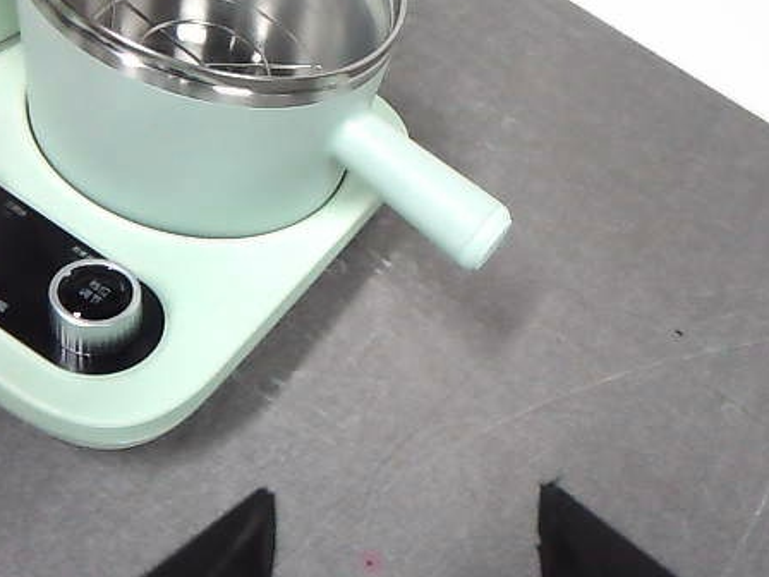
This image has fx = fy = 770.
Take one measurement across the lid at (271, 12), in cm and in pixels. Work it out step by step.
True size ≈ 14.2 cm
Endpoints: (42, 12), (404, 12)
Size in the image = 404 - 42 = 362 px
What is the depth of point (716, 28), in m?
0.649
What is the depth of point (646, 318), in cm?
49.2
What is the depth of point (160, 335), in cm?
31.4
